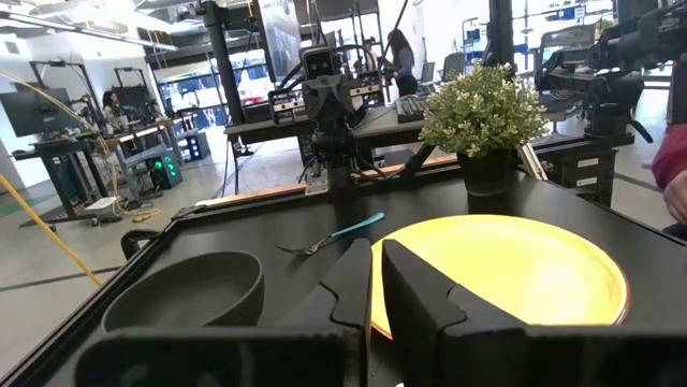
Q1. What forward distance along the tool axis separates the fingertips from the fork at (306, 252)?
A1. 14.8 inches

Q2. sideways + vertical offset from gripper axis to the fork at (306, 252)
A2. left by 2.9 inches and down by 8.1 inches

